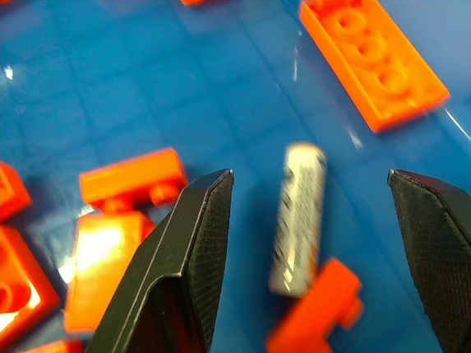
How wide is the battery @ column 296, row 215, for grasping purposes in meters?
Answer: 0.015 metres
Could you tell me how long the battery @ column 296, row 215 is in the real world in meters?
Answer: 0.053 metres
